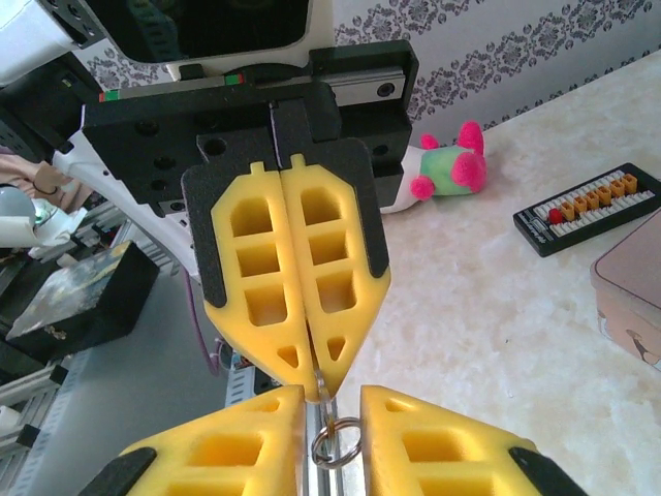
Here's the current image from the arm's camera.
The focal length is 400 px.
In camera coordinates, the point at x=547, y=117 has a depth of 0.622 meters.
Between the point at x=354, y=212 and the point at x=439, y=162, the one that lies farther from the camera is the point at x=439, y=162.
The z-distance from the camera to the point at x=503, y=334 is 0.415 meters.
The z-distance from the camera to the point at x=222, y=383 is 0.547 meters.
The real-world distance between the point at x=354, y=212 and the point at x=222, y=383 is approximately 0.503 meters.
